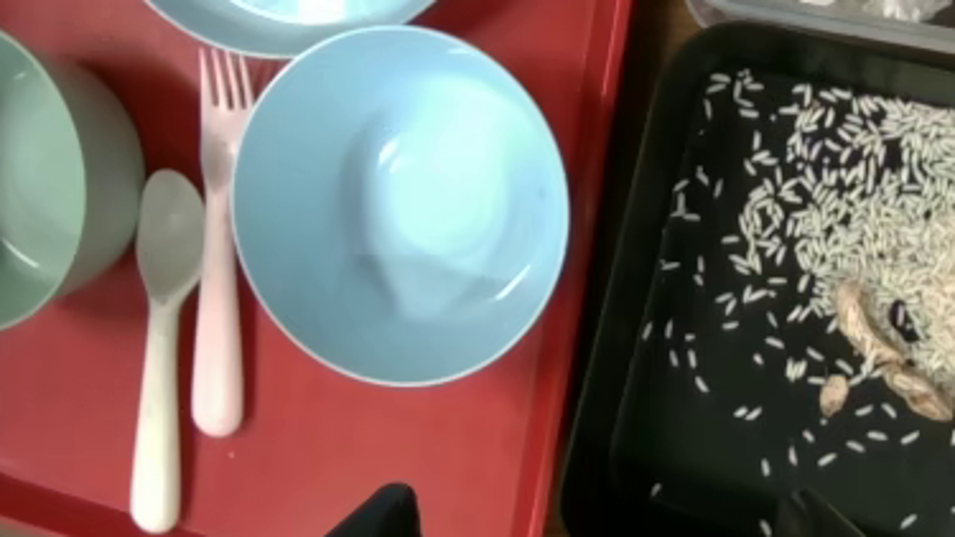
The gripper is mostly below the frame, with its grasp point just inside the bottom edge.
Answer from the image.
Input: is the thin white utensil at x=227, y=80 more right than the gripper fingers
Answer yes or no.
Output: no
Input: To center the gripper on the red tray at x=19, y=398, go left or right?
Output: left
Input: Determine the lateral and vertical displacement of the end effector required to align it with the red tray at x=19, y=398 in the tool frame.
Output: left: 262 mm, down: 155 mm
